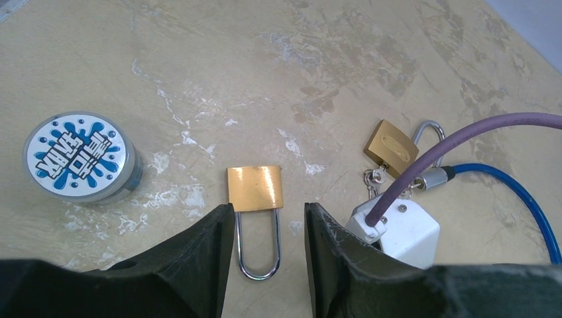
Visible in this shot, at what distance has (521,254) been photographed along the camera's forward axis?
0.422 meters

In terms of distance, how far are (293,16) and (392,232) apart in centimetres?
29.6

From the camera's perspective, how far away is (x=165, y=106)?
0.289 meters

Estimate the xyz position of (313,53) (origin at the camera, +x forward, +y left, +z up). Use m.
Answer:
(0.360, -0.036, 0.137)

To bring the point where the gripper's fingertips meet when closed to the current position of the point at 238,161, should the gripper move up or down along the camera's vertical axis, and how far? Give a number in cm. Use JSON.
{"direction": "up", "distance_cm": 2.5}

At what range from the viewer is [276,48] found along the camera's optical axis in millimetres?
344

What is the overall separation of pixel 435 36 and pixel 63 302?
0.530 meters

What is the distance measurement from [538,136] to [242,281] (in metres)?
0.547

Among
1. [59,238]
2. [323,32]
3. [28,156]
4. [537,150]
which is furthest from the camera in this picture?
[537,150]

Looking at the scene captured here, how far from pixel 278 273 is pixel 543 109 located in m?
0.555

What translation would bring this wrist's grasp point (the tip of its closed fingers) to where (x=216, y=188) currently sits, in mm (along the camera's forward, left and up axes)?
(143, 63, -2)

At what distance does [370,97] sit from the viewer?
37.9cm

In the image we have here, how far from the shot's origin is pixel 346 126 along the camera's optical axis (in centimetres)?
35.7

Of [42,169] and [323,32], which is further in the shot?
[323,32]

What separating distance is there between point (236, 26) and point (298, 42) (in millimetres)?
78

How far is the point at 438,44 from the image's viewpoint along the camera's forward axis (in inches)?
17.44

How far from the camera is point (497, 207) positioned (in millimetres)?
423

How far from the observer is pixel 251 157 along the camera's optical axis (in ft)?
1.016

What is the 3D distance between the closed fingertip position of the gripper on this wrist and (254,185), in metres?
0.143

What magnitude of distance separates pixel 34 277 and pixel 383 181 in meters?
0.352

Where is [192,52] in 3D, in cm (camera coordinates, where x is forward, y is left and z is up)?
(30.8, 10.1, 11.9)

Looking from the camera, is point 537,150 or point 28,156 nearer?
point 28,156

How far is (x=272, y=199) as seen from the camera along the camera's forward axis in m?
0.294

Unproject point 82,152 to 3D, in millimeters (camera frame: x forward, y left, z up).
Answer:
(197, 141, 7)

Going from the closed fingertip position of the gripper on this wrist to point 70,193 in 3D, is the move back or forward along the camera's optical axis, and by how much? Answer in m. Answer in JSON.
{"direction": "forward", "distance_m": 0.042}

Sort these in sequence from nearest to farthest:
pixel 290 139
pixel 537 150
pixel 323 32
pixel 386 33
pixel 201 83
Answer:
pixel 201 83 < pixel 290 139 < pixel 323 32 < pixel 386 33 < pixel 537 150

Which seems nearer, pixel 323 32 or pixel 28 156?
pixel 28 156
